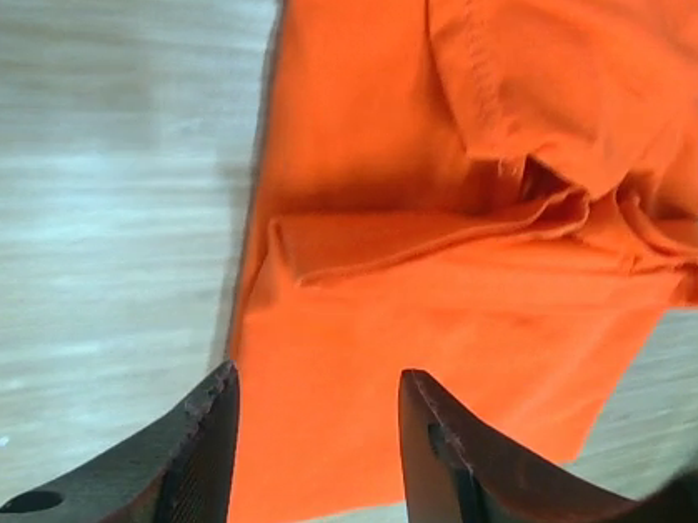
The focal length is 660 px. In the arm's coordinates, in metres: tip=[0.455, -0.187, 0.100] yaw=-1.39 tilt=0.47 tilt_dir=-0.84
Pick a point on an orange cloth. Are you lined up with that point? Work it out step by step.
Orange cloth: pixel (523, 85)
Spot straight below the gripper: (224, 214)
Error right in the image ~ 0.091 m
Error up in the image ~ 0.037 m
Image right, in the arm's axes = (cos(yaw), sin(yaw)) = (cos(-1.39), sin(-1.39)) = (0.180, -0.984)
Image up, in the arm's axes = (-sin(yaw), cos(yaw)) = (0.984, 0.180)
Move = error right * image right + error up * image up = 0.091 * (0.180, -0.984) + 0.037 * (0.984, 0.180) = (0.053, -0.083) m
New position = tip + move = (0.455, -0.187) + (0.053, -0.083) = (0.508, -0.270) m
Length of the move = sqrt(0.053**2 + (-0.083)**2) = 0.098 m
Lined up (within 0.02 m)? 0.098 >= 0.02, so no
